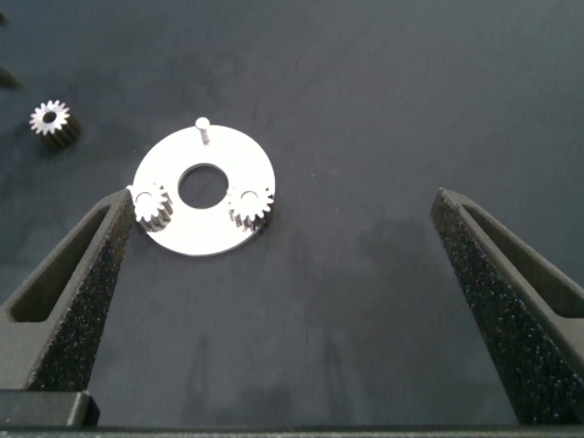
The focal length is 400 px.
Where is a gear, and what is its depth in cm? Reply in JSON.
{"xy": [55, 127], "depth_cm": 38.8}
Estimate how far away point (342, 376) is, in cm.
31.7
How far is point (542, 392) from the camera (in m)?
0.076
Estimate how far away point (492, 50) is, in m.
0.434
